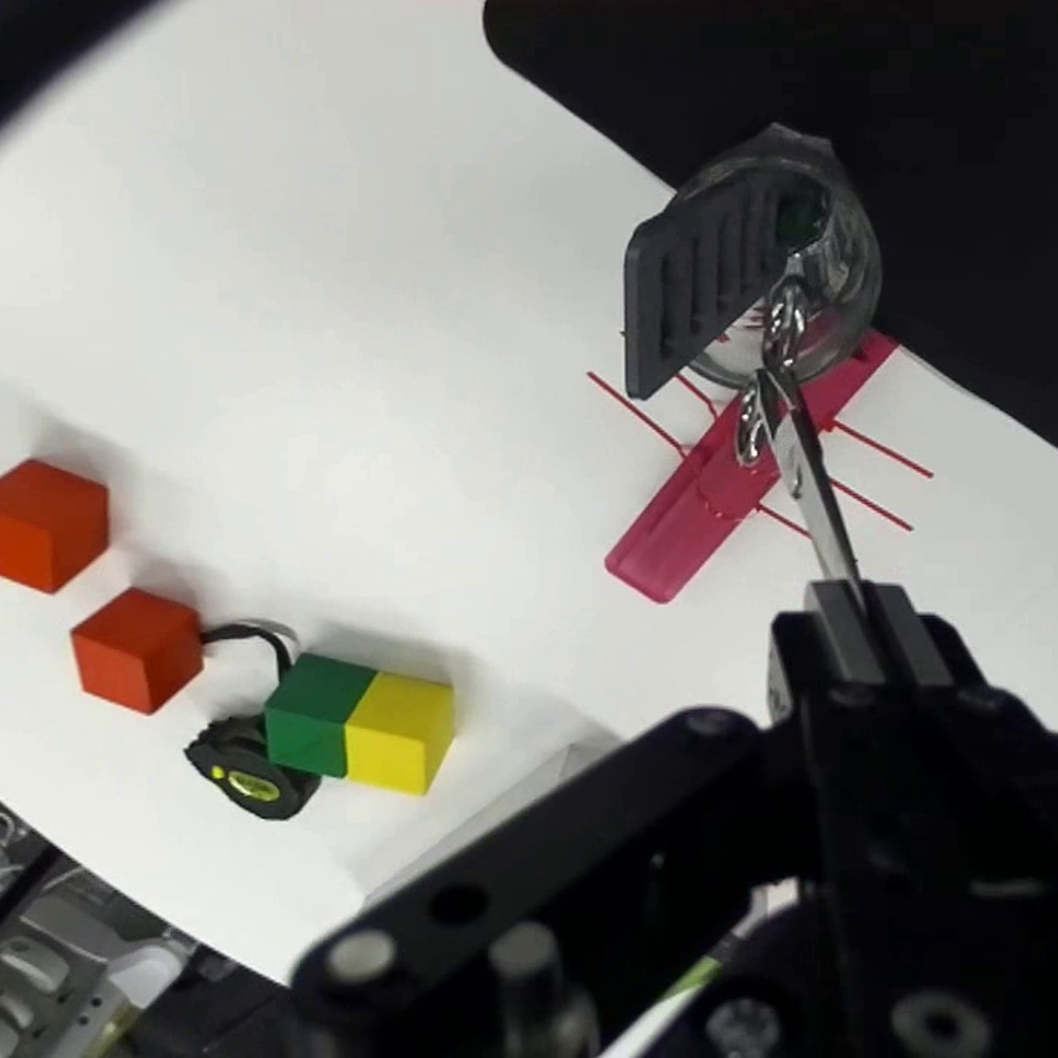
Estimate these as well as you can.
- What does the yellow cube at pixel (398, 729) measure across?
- ~6.3 cm
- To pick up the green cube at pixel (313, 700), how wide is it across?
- ~4.9 cm
